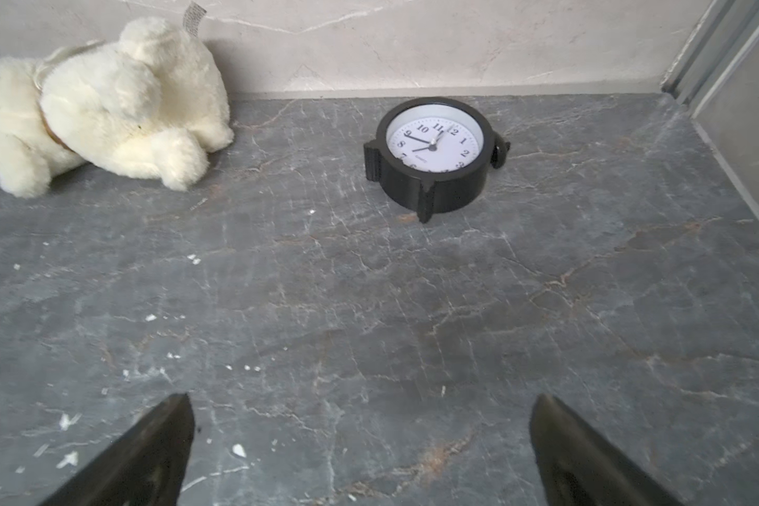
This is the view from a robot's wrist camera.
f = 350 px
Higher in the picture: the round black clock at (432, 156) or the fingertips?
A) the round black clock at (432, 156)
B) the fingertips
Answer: A) the round black clock at (432, 156)
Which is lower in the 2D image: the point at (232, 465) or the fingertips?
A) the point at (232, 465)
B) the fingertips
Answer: A) the point at (232, 465)
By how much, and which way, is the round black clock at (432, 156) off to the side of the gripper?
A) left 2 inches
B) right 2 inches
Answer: B) right 2 inches
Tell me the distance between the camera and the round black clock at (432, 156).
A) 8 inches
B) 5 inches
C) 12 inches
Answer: C) 12 inches
